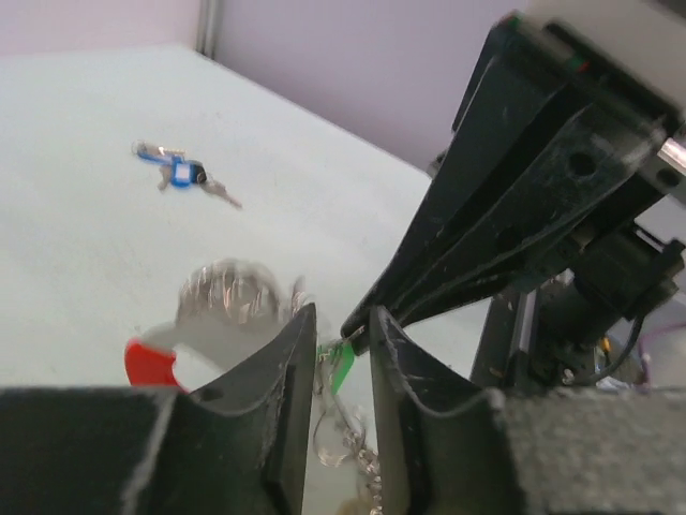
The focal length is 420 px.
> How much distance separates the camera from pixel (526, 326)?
18.6 in.
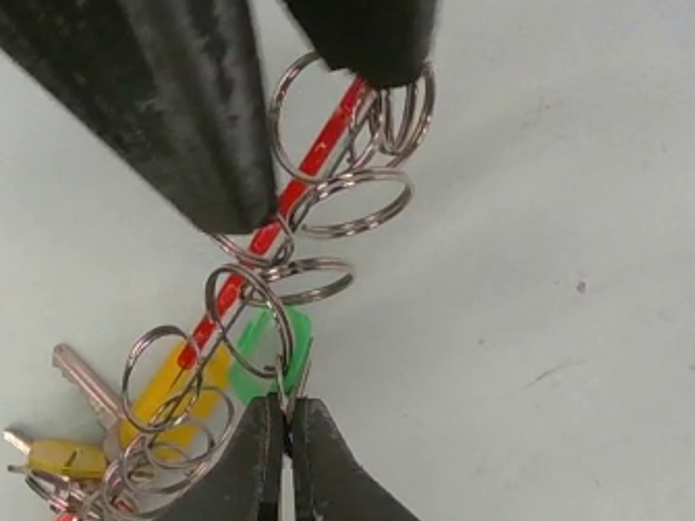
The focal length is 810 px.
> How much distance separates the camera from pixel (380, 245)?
11.7 in.
